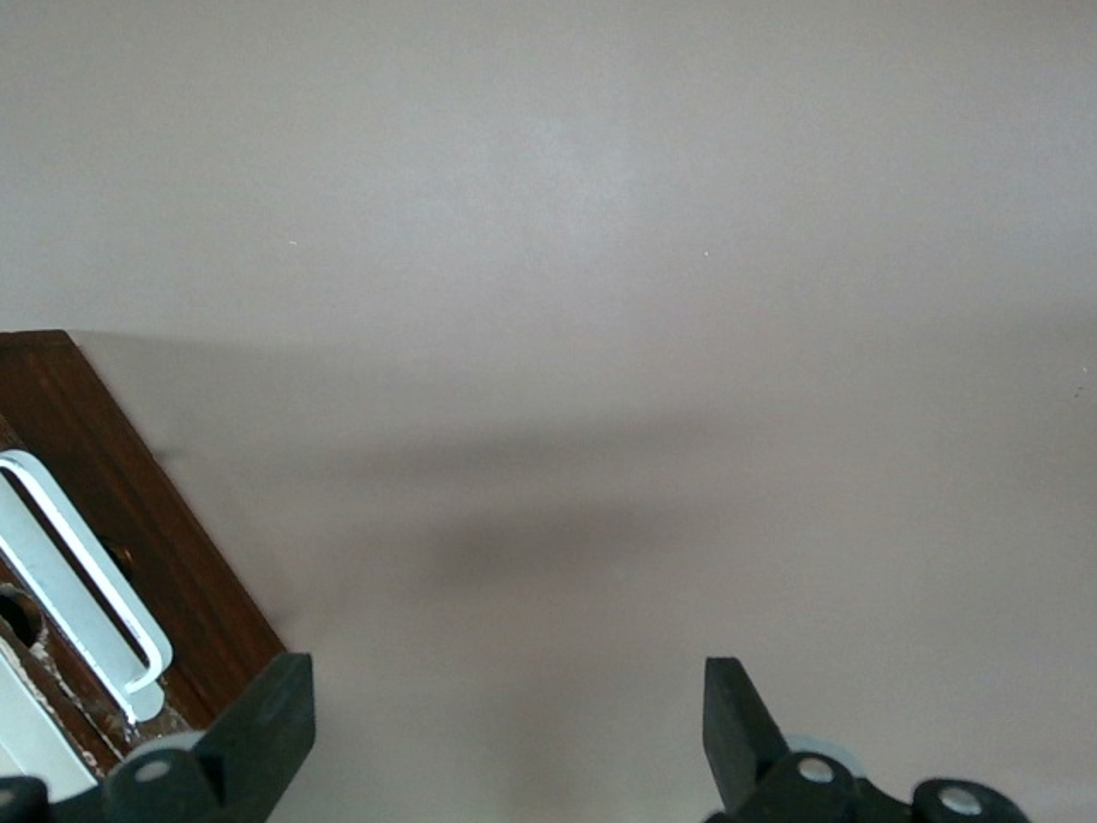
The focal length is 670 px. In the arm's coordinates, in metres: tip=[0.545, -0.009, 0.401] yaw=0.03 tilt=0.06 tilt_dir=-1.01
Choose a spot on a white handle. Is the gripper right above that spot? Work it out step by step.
White handle: at (79, 575)
Where the gripper would land: (521, 379)
Offset right in the picture ≈ -0.279 m
Offset up in the picture ≈ -0.094 m
Picture right, in the arm's axes = (cos(yaw), sin(yaw)) = (cos(0.03), sin(0.03)) = (1.000, 0.030)
Picture up, in the arm's axes = (-sin(yaw), cos(yaw)) = (-0.030, 1.000)
Move = offset right · picture right + offset up · picture up = -0.279 · (1.000, 0.030) + (-0.094) · (-0.030, 1.000) = (-0.276, -0.102) m
Target = tip + move = (0.545, -0.009) + (-0.276, -0.102) = (0.269, -0.111) m
Length of the move = √((-0.276)² + (-0.102)²) = 0.294 m
Lined up (within 0.02 m)? 0.294 ≥ 0.02, so no
